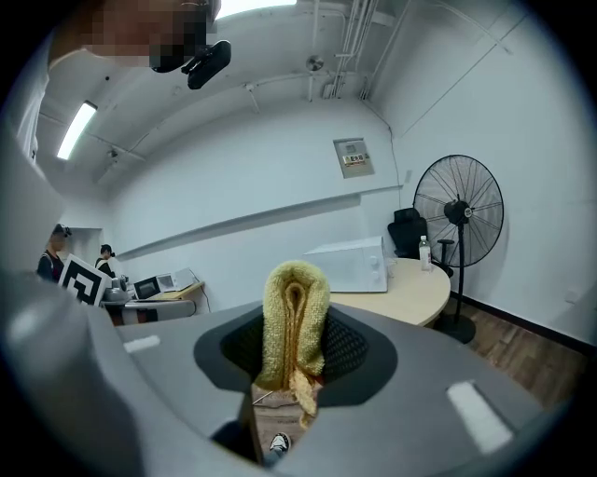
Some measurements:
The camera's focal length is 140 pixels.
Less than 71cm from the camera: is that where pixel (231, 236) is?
nope
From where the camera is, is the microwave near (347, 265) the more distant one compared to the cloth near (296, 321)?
yep
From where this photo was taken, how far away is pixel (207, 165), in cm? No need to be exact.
162cm
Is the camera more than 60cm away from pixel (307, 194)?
yep
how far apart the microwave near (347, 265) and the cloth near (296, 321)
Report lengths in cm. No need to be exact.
70cm
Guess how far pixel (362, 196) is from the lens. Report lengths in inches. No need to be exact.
65in
